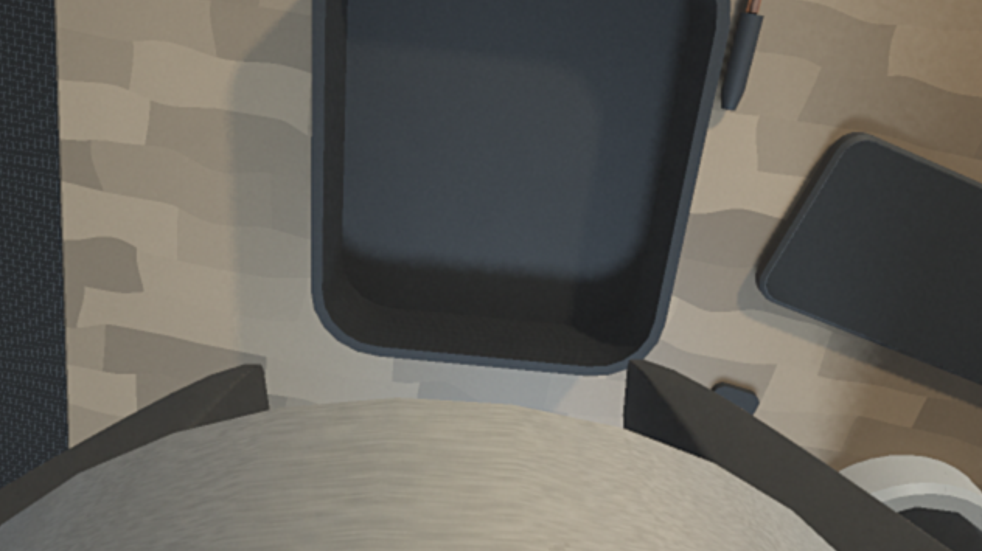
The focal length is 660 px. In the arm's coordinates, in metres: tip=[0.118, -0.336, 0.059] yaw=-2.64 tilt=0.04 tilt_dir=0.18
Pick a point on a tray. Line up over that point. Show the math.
Tray: at (505, 134)
Where the gripper would land: (478, 167)
Gap right in the image ≈ 0.010 m
Gap up in the image ≈ 0.013 m
Image right, in the arm's axes = (cos(yaw), sin(yaw)) = (cos(-2.64), sin(-2.64)) = (-0.877, -0.481)
Image up, in the arm's axes = (-sin(yaw), cos(yaw)) = (0.481, -0.877)
Move = gap right × image right + gap up × image up = 0.010 × (-0.877, -0.481) + 0.013 × (0.481, -0.877) = (-0.003, -0.016) m
New position = tip + move = (0.118, -0.336) + (-0.003, -0.016) = (0.115, -0.352) m
Length of the move = √((-0.003)² + (-0.016)²) = 0.016 m
Lined up before moving (within 0.02 m)? 0.016 < 0.02, so yes
